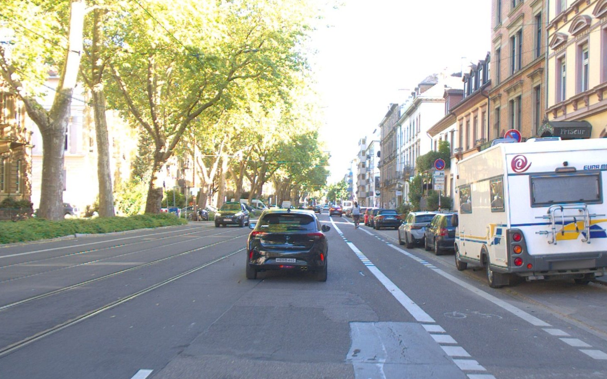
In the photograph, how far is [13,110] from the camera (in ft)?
158

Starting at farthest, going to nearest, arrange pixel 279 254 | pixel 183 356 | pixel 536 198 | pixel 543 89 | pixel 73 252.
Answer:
pixel 543 89, pixel 73 252, pixel 279 254, pixel 536 198, pixel 183 356

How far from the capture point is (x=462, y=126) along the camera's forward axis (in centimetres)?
4938

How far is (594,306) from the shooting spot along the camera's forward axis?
10.8 metres

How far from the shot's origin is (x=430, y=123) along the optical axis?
68.9m

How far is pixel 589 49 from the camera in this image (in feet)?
81.9

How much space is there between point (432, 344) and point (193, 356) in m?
2.74

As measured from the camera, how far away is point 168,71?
49364 mm

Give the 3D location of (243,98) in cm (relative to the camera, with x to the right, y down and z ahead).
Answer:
(-417, -606, 4714)

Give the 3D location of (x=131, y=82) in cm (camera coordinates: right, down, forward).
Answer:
(-1394, -828, 5560)

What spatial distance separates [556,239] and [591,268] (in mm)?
1530

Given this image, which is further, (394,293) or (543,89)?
(543,89)

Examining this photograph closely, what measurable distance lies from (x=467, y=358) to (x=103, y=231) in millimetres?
29018

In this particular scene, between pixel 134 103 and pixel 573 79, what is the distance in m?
40.8

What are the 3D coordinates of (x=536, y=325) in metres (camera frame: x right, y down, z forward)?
(3.25, 1.81, 9.22)

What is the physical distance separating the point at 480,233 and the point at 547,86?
17542 millimetres

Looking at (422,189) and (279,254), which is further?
(422,189)

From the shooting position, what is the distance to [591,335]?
28.2 feet

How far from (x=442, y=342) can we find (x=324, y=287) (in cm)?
534

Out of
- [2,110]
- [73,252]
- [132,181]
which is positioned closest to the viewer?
[73,252]

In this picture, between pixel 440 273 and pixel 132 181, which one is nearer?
pixel 440 273

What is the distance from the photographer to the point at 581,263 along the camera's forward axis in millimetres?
11622

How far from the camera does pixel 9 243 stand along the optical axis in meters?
24.4
